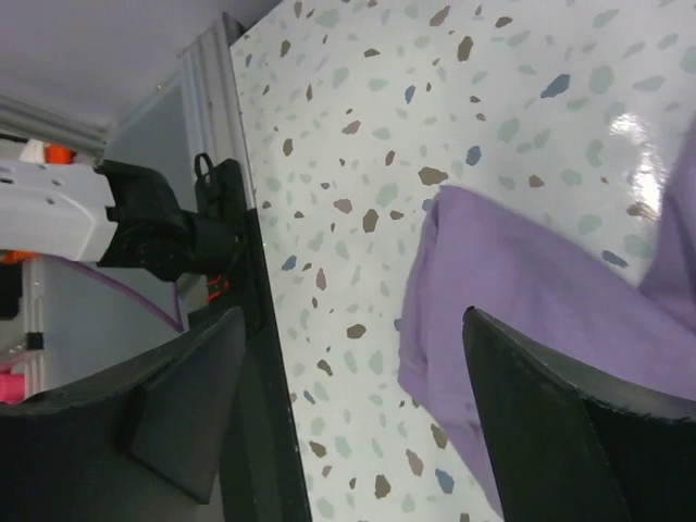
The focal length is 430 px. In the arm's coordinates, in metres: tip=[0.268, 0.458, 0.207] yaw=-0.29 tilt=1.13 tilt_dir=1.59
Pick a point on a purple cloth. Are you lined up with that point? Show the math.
Purple cloth: at (484, 258)
Spot straight below the gripper: (498, 330)
Error right in the picture ≈ -0.007 m
Error up in the picture ≈ 0.053 m
Picture right, in the arm's axes = (cos(yaw), sin(yaw)) = (cos(-0.29), sin(-0.29)) = (0.958, -0.286)
Picture up, in the arm's axes = (-sin(yaw), cos(yaw)) = (0.286, 0.958)
Move = error right × picture right + error up × picture up = -0.007 × (0.958, -0.286) + 0.053 × (0.286, 0.958) = (0.008, 0.053) m
Target = tip + move = (0.268, 0.458) + (0.008, 0.053) = (0.276, 0.511) m
Length of the move = √(0.008² + 0.053²) = 0.054 m
Lined up (within 0.02 m)? 0.054 ≥ 0.02, so no
